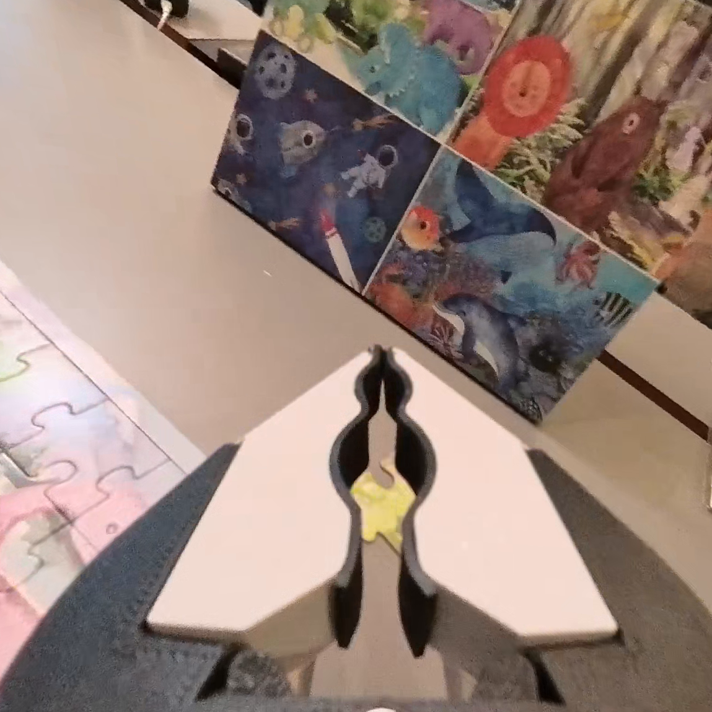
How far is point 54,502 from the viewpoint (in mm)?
210

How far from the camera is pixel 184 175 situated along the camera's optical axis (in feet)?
1.329

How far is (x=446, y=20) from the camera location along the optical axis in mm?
298

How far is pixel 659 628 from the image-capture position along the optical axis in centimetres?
5.9

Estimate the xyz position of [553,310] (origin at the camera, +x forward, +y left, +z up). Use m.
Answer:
(0.301, -0.121, 0.027)

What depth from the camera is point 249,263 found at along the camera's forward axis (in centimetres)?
35.3

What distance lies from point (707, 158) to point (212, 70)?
498 millimetres

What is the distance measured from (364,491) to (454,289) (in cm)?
14.9

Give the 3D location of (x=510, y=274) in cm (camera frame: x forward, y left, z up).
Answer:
(30.9, -9.7, 4.9)

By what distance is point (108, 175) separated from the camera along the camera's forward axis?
37.7cm

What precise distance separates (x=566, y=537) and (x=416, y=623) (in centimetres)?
2.7

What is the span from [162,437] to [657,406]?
0.353 metres

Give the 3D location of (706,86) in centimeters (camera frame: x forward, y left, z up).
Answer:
(24.6, -17.3, 13.1)

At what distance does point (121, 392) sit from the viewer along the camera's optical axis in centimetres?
25.5

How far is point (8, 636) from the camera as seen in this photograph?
0.174 m

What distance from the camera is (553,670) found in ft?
0.182
